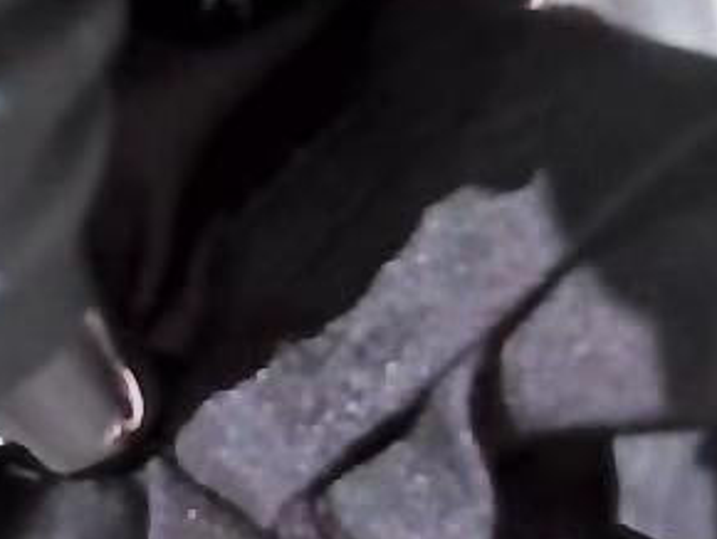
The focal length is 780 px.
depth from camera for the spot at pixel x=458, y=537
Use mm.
Approx. 91 mm
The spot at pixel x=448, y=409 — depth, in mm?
Approx. 93 mm
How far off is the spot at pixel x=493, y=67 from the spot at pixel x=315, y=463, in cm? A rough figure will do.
Approx. 5 cm
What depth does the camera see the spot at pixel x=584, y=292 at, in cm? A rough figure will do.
Approx. 10 cm
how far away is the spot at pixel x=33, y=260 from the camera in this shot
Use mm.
Approx. 64 mm
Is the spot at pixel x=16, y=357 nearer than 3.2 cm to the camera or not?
No
